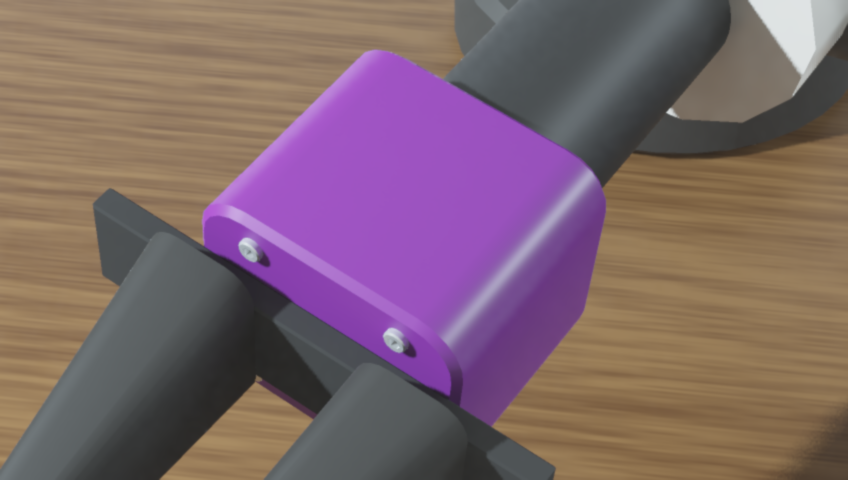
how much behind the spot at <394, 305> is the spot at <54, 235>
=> 215 millimetres.
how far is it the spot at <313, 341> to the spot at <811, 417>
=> 200 millimetres.
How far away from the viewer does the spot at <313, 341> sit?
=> 351 millimetres.
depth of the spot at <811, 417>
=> 504 millimetres.
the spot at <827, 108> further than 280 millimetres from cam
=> Yes.
